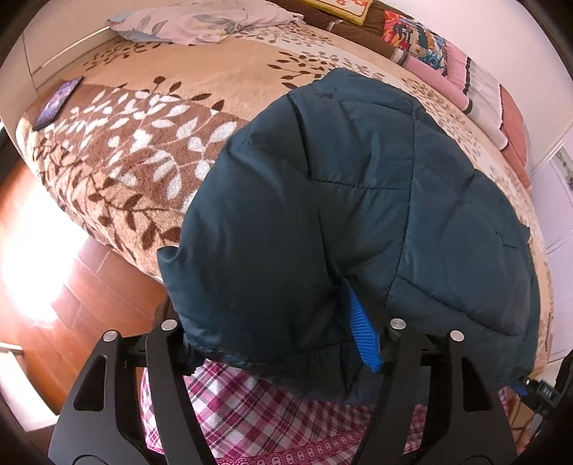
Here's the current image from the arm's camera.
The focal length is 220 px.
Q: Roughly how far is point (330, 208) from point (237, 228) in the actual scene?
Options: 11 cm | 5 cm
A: 5 cm
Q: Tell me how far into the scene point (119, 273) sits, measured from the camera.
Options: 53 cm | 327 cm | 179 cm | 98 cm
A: 53 cm
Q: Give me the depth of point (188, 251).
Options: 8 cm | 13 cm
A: 8 cm
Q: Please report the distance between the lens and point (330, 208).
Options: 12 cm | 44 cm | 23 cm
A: 12 cm
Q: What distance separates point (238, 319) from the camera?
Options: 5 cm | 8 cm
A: 8 cm
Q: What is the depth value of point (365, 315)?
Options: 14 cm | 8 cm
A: 8 cm
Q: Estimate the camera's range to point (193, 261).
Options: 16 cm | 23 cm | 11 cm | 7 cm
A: 7 cm
